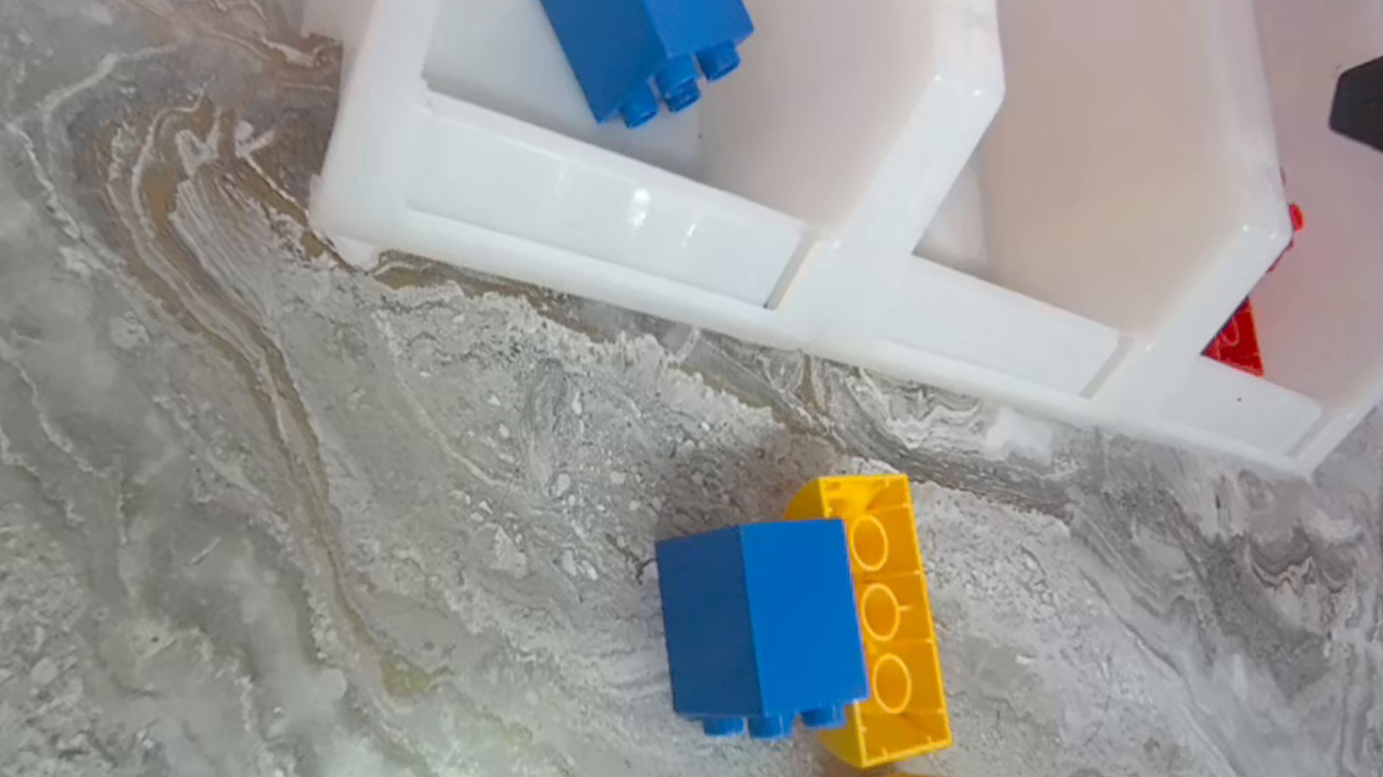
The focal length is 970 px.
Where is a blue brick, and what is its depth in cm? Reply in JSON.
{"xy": [765, 648], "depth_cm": 20.5}
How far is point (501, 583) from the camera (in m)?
0.211
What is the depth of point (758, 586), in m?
0.207
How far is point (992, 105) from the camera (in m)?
0.206
